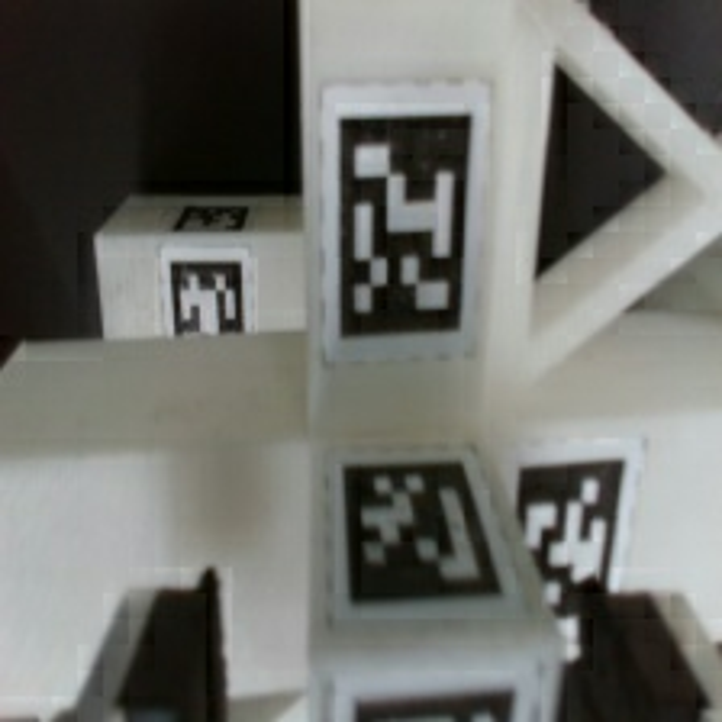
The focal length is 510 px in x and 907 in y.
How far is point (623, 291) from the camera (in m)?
0.091
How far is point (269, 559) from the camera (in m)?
0.089
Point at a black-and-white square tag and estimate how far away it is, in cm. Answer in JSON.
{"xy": [401, 162], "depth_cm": 7.6}
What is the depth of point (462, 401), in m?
0.084
